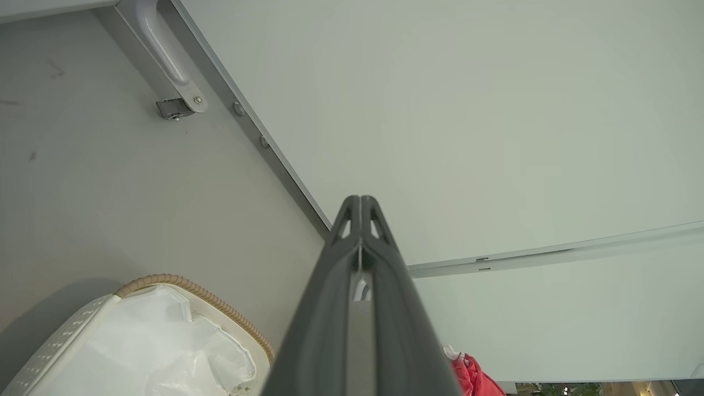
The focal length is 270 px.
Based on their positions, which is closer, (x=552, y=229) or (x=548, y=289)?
(x=552, y=229)

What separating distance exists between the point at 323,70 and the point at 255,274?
1.591 ft

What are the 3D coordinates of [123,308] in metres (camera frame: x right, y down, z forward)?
(-0.281, 0.148, 0.313)

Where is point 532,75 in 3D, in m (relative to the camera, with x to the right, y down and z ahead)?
(0.332, -0.209, 0.483)

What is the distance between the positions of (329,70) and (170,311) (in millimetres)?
496

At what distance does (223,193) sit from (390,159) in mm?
398

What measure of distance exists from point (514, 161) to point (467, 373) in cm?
46.7

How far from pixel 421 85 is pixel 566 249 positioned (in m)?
0.653

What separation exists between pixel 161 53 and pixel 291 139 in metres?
0.306

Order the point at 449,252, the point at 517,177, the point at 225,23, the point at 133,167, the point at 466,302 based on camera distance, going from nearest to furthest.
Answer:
1. the point at 133,167
2. the point at 225,23
3. the point at 517,177
4. the point at 449,252
5. the point at 466,302

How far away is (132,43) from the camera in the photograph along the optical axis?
1.595ft

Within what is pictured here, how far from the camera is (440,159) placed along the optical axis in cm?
63.1

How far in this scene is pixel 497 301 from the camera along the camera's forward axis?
94.4 cm

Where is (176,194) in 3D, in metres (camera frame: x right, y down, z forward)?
(-0.336, 0.012, 0.502)

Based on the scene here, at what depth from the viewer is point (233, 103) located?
69.5 cm

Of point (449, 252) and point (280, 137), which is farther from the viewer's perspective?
point (449, 252)

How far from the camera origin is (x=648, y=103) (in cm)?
46.6

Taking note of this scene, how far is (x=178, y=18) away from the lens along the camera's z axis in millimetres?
567

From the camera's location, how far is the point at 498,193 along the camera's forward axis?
0.665 meters

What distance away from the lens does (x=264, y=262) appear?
0.660 metres

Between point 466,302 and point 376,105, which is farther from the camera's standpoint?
point 466,302

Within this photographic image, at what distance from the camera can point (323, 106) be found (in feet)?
1.962

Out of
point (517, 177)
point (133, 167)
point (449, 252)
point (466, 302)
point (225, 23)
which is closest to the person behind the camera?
point (133, 167)
